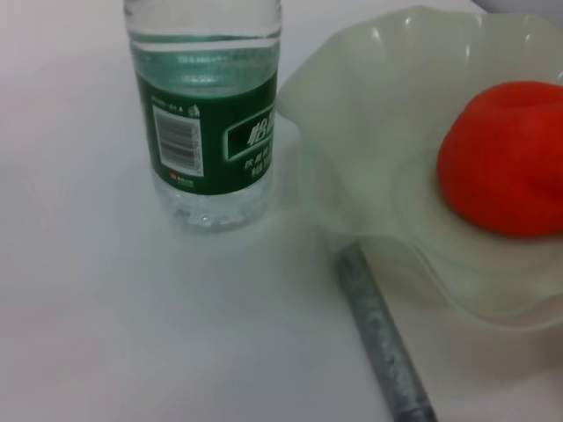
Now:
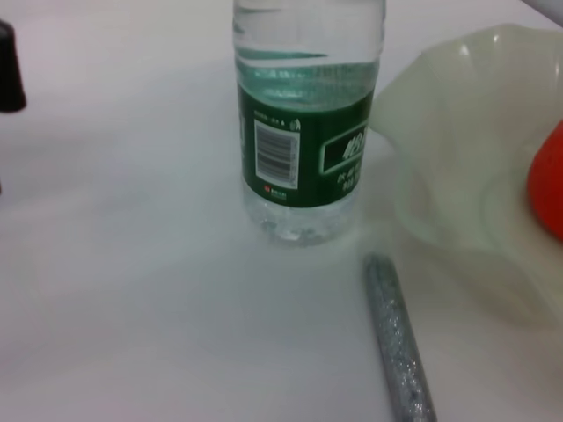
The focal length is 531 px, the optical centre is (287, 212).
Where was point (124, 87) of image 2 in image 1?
[31, 69]
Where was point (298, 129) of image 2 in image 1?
[197, 115]
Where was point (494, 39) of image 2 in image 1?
[407, 21]
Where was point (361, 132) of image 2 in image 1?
[266, 117]
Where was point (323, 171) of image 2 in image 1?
[228, 158]
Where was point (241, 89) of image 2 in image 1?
[138, 75]
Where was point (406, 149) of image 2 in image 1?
[316, 133]
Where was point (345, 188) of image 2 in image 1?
[254, 174]
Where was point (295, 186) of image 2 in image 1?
[200, 174]
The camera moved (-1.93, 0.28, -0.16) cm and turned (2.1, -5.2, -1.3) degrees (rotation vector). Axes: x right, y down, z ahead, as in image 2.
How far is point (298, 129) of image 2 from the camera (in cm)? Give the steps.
Same point in image 1: (197, 115)
Lens distortion: small
Corrected for the turn = (197, 115) rotated by (-2.1, 5.2, 1.3) degrees = (248, 135)
Disparity in x = 248 - 298 = -50 px
Pixels from centre = 248 - 287 = -39 px
Depth = (focal length · move right - pixels from centre · move ahead) / disparity = (531 · (-1.93) - (-39) · (-0.16)) / (-50) = (-1024.83 - 6.24) / (-50) = -1031.07 / (-50) = 20.6 cm
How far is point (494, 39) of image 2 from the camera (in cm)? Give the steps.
Same point in image 1: (407, 21)
Lens distortion: small
Corrected for the turn = (407, 21) rotated by (-2.1, 5.2, 1.3) degrees = (461, 42)
Disparity in x = 461 - 494 = -33 px
Pixels from centre = 461 - 287 = 174 px
Depth = (focal length · move right - pixels from centre · move ahead) / disparity = (531 · (-1.93) - 174 · (-0.16)) / (-33) = (-1024.83 - (-27.84)) / (-33) = -996.99 / (-33) = 30.2 cm
